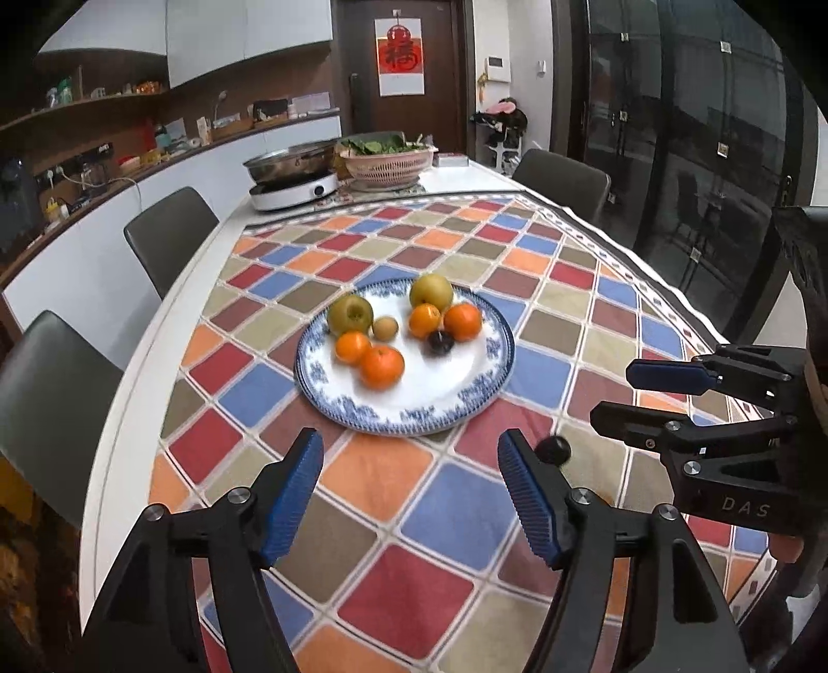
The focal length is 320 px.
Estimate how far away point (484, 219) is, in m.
0.58
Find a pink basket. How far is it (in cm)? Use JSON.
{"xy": [386, 171], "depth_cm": 69.1}
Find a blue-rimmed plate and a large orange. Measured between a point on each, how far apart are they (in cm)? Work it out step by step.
Blue-rimmed plate: at (438, 391), depth ≈ 28.2 cm
Large orange: at (381, 365), depth ≈ 27.1 cm
Gap in the image plane ≈ 5.5 cm
Depth gap = 28.2 - 27.1 = 1.1 cm
Distance = √(gap in the image plane² + depth gap²) = √(5.5² + 1.1²) = 5.6 cm
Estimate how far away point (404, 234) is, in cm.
53.7
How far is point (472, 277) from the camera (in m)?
0.42
